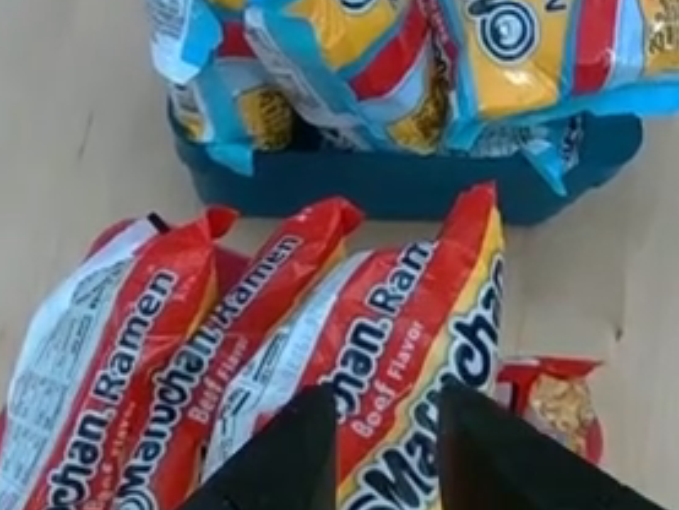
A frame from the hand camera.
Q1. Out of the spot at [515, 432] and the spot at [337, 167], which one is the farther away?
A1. spot at [337, 167]

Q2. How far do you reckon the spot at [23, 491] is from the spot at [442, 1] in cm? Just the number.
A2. 20.9

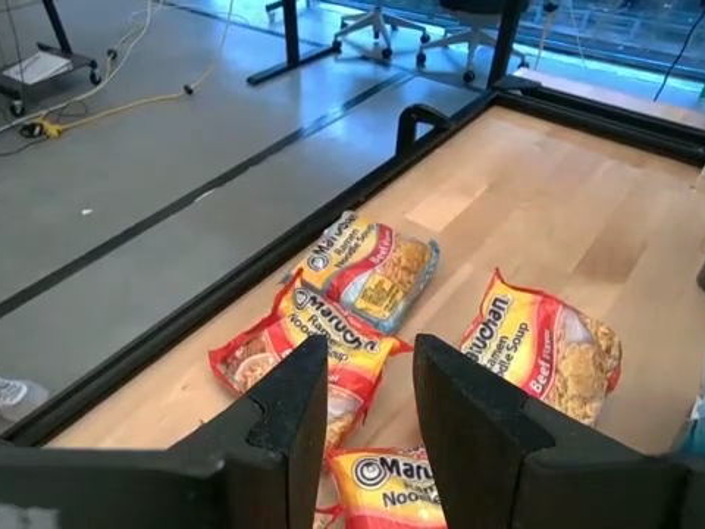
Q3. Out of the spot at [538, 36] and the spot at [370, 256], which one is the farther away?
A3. spot at [538, 36]

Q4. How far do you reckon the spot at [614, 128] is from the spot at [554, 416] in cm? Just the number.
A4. 75.6

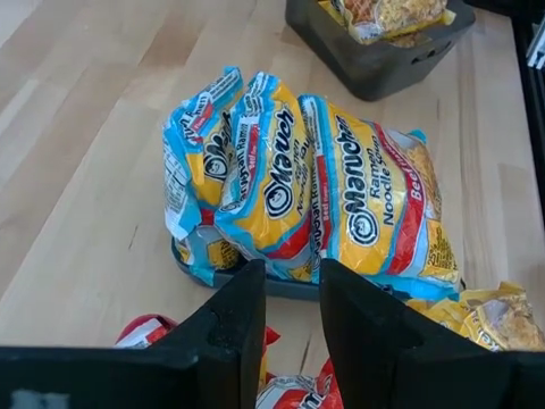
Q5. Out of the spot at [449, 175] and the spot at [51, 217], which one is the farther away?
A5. spot at [449, 175]

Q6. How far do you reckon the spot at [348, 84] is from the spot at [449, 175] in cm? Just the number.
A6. 15.3

